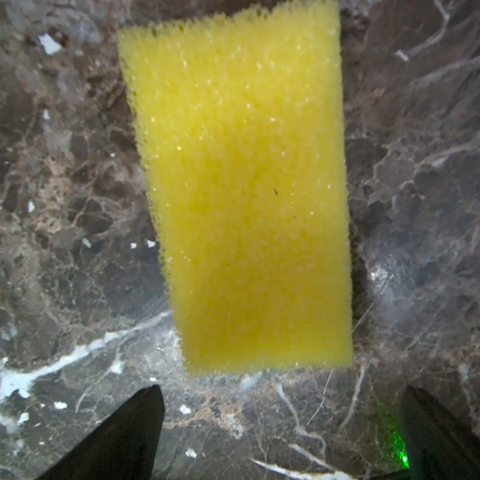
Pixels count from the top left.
### Relative to the gripper's current aim, how far over and up or down is the yellow sponge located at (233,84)?
(A) 0.7 inches left, 3.7 inches up (B) 0.7 inches left, 3.7 inches down
(A)

### Tell me the distance between the camera and the yellow sponge.
(A) 7.1 inches (B) 21.2 inches (C) 12.2 inches (D) 4.1 inches
(D)

